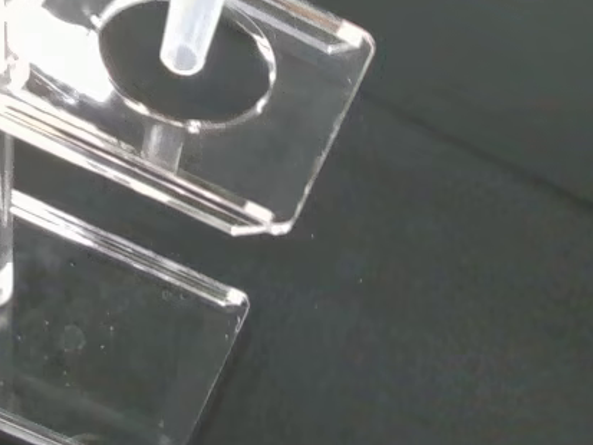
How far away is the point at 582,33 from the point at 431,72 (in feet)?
0.428

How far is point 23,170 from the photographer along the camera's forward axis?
41.7cm

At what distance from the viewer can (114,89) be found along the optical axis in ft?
0.728

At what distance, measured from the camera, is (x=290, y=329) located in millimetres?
409

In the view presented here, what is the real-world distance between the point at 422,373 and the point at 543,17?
28.9 centimetres

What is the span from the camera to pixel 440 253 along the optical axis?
17.94 inches

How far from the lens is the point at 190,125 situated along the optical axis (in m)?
0.221

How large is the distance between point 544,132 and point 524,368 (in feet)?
0.532

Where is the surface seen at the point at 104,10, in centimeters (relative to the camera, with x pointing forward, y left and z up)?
(23.5, 5.0, 5.5)

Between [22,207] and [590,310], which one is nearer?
[22,207]

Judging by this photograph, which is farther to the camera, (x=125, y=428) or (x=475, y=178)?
(x=475, y=178)

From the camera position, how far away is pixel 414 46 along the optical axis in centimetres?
53.4

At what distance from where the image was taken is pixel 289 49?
0.242m

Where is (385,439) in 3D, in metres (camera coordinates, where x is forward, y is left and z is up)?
(0.392, -0.040, -0.098)

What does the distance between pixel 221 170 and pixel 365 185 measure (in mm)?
257

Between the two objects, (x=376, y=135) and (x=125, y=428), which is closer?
(x=125, y=428)

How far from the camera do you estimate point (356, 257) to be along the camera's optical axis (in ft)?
1.444

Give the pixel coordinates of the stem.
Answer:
[197, 3]
